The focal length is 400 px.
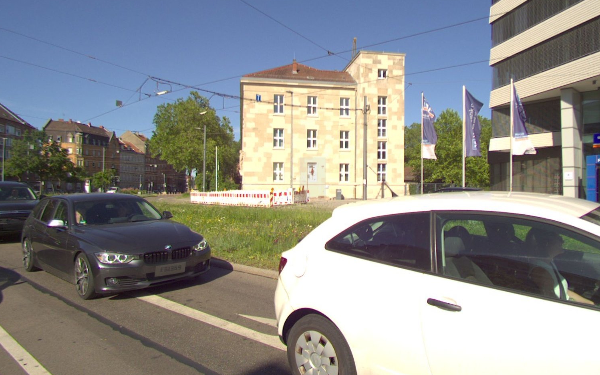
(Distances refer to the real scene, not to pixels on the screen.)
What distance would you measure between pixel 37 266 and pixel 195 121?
61.9 metres

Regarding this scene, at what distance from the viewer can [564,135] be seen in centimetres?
2800

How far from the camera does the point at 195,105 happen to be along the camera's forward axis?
69389 millimetres

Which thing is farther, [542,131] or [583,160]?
[542,131]

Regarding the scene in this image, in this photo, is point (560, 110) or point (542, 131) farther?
point (542, 131)

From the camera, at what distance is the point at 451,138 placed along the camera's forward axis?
70.6 meters

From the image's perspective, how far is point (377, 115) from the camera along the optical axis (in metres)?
42.5

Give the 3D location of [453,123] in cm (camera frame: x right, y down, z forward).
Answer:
(2557, -1029, 6587)

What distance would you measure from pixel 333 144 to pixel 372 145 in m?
4.23

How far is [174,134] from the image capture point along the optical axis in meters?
66.3

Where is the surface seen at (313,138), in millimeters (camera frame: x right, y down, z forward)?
(1538, -5341, 44576)

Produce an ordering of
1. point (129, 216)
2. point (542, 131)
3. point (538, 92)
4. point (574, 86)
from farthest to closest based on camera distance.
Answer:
1. point (542, 131)
2. point (538, 92)
3. point (574, 86)
4. point (129, 216)

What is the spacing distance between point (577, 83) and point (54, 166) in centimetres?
7790

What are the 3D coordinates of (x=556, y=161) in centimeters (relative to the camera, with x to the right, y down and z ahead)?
(2029, -202, 3115)

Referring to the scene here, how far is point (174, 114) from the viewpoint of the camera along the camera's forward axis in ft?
214

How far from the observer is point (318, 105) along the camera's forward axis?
42.9 meters

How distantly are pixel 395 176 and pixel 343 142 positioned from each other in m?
6.63

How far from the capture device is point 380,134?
42.5 meters

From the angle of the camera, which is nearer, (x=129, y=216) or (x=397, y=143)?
(x=129, y=216)

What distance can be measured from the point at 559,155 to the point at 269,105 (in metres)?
26.7

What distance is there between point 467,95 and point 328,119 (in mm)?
21311

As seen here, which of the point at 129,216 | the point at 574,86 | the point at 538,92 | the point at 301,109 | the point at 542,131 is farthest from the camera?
the point at 301,109

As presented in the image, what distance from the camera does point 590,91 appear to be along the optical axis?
2859cm
